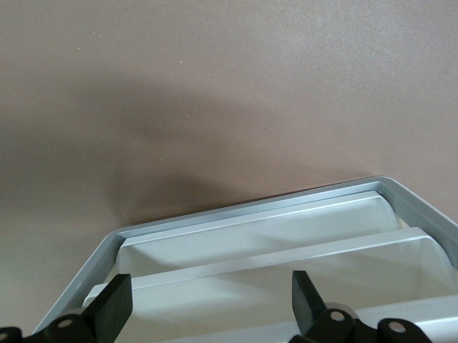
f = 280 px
### Measured only along the gripper's pointing direction, how far away from the fingertips is the cream drawer fronts? [cm]
8.7 cm

### Does the cream drawer fronts appear on the left or right relative to the tool tip?
right

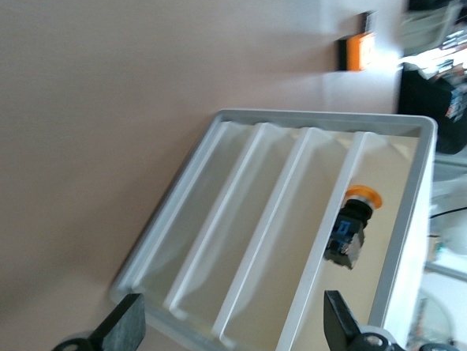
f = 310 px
### Measured only along the gripper's pointing direction, how far away from the fingertips is the orange-capped button? [cm]
12.7 cm

### Does the orange-capped button appear on the left or right relative to the tool tip?
right

